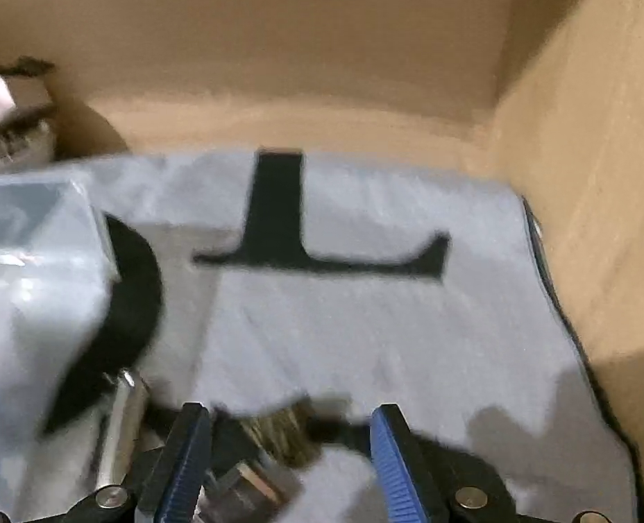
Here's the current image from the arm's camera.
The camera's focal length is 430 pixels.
How long would a straight line from the point at (x=297, y=259) to the point at (x=250, y=80) be? Measure in inches.
=> 7.7
What's the z-distance of the point at (x=297, y=259) from the camera? Measure in inches.
=> 10.8
What's the z-distance of the point at (x=445, y=61) from the camera? Measure in inches.
=> 13.8
Is the point at (x=105, y=122) nearer to the point the photo was taken from than the point at (x=302, y=386)? Return a boolean.
=> False
Can you tell how far the point at (x=166, y=59) is from the camera? Measure in inches.
=> 13.6
The point at (x=250, y=80) and the point at (x=78, y=489): which is further from the camera?
=> point at (x=250, y=80)
